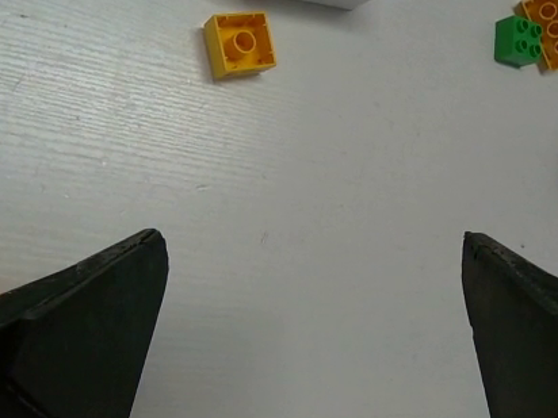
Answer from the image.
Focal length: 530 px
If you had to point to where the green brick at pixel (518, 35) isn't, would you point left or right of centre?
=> Left
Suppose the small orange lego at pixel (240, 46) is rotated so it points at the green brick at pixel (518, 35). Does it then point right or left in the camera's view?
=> Right
